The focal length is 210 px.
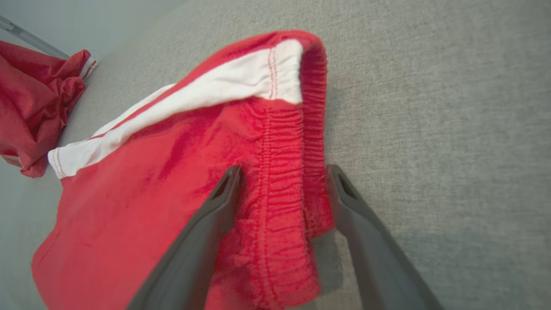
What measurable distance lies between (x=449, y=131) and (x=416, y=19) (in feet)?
0.207

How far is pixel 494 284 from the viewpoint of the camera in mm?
66

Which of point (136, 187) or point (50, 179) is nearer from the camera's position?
point (136, 187)

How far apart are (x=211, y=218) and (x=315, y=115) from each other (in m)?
0.067

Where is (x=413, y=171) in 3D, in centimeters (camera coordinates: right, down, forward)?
(5.7, 0.7, 8.6)

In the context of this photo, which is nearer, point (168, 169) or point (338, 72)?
point (338, 72)

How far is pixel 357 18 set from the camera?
0.122 m

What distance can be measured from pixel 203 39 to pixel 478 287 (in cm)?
23.7

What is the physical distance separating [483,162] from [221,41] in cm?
18.4

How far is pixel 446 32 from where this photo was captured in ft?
0.315

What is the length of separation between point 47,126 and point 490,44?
45.0 centimetres

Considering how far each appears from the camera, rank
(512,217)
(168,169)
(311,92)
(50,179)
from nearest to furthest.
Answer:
(512,217) → (311,92) → (168,169) → (50,179)

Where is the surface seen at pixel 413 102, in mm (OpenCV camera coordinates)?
(62, -23, 94)

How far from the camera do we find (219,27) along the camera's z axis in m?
0.188

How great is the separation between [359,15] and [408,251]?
12.5cm

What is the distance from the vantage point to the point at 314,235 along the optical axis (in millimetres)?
95

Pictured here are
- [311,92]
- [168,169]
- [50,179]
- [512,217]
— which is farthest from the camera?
[50,179]

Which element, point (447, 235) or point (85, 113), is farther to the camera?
point (85, 113)

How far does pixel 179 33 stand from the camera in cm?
22.6

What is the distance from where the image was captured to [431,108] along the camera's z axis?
90 mm

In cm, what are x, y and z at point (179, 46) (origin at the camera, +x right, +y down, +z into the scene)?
(-9.7, -10.9, 21.2)

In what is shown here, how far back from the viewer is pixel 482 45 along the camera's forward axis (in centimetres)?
8.7

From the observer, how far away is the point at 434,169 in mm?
83
